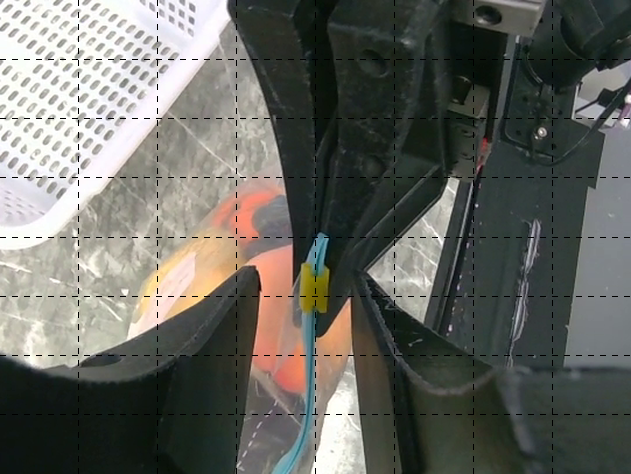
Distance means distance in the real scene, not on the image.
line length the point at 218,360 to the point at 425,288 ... 35.2 centimetres
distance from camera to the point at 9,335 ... 36.4 centimetres
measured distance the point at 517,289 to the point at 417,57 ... 38.8 centimetres
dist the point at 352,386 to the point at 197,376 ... 33.9 centimetres
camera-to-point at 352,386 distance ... 39.6 centimetres
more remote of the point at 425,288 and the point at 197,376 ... the point at 425,288
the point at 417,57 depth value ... 9.4 centimetres
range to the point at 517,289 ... 43.1 centimetres
